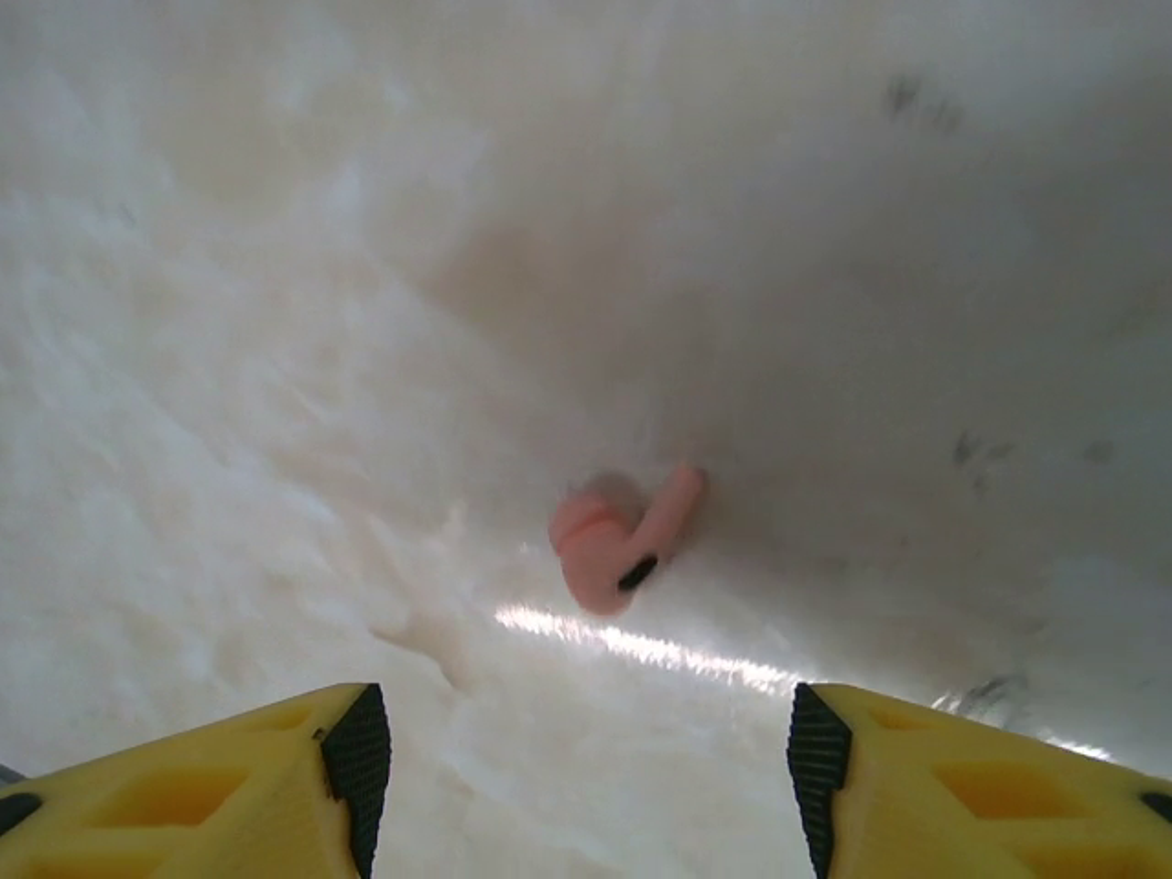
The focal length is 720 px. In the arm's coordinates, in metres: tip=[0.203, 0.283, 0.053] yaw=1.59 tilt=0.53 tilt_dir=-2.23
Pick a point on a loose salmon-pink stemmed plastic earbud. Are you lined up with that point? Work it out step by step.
Loose salmon-pink stemmed plastic earbud: at (614, 544)
Going straight down, the gripper lands at: (688, 611)
Gap right in the picture ≈ -0.015 m
Gap up in the picture ≈ 0.012 m
Picture right, in the arm's axes = (cos(yaw), sin(yaw)) = (cos(1.59), sin(1.59)) = (-0.019, 1.000)
Picture up, in the arm's axes = (-sin(yaw), cos(yaw)) = (-1.000, -0.019)
Move = gap right × picture right + gap up × picture up = -0.015 × (-0.019, 1.000) + 0.012 × (-1.000, -0.019) = (-0.012, -0.015) m
New position = tip + move = (0.203, 0.283) + (-0.012, -0.015) = (0.191, 0.268) m
Distance to move = √((-0.012)² + (-0.015)²) = 0.019 m
Lined up (within 0.02 m)? 0.019 < 0.02, so yes
